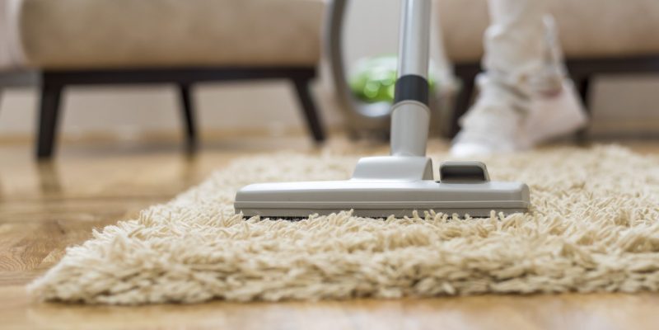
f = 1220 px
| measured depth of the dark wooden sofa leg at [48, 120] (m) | 2.4 |
